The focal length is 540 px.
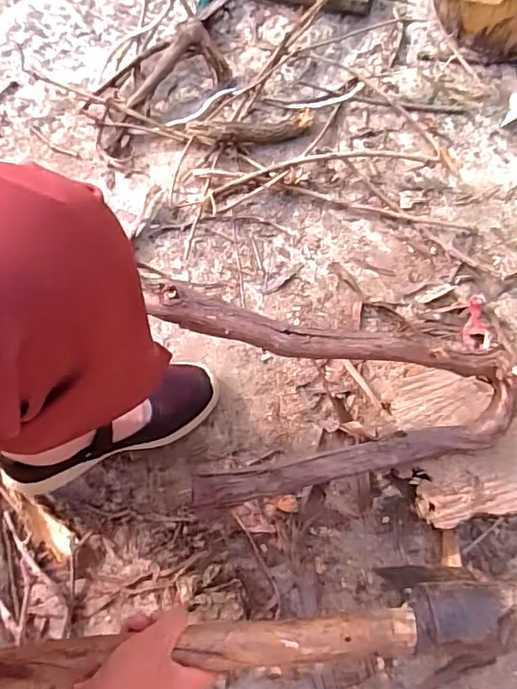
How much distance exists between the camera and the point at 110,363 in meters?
0.359

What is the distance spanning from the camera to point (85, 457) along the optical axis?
0.558 metres

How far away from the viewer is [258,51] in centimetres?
79.0

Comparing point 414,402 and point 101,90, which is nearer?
point 414,402

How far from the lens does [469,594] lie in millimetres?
456

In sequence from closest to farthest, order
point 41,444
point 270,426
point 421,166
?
point 41,444
point 270,426
point 421,166

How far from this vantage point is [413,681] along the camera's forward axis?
22.23 inches

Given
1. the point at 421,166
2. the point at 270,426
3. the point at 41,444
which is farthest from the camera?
the point at 421,166

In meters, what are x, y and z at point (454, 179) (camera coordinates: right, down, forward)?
(0.270, -0.228, 0.707)

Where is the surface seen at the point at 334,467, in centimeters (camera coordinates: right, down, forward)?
(7.3, 11.6, 52.2)

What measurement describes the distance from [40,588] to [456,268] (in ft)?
2.000

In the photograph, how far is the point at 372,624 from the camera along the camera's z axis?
457 millimetres

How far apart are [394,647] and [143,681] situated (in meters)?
0.196

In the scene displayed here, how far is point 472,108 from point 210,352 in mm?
513

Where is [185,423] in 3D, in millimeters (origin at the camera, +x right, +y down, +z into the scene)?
(-82, 88, 626)

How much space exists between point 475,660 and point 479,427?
0.242 m

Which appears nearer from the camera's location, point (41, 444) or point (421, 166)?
point (41, 444)

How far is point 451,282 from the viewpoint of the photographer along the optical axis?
2.187 feet

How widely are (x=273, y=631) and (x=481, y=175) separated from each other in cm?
60.5

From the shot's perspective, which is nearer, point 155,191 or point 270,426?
point 270,426

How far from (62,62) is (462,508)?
83.1cm

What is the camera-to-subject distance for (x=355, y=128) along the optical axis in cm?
74.4

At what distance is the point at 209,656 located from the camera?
44.9 centimetres
